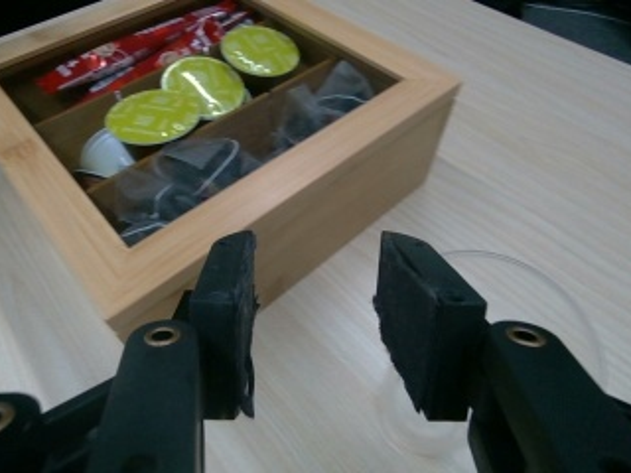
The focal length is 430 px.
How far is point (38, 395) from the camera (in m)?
0.232
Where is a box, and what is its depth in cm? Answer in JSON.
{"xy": [322, 190], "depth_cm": 21.7}
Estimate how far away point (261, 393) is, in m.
0.230
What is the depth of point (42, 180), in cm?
20.6
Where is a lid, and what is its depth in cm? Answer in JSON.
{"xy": [152, 117], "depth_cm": 24.2}
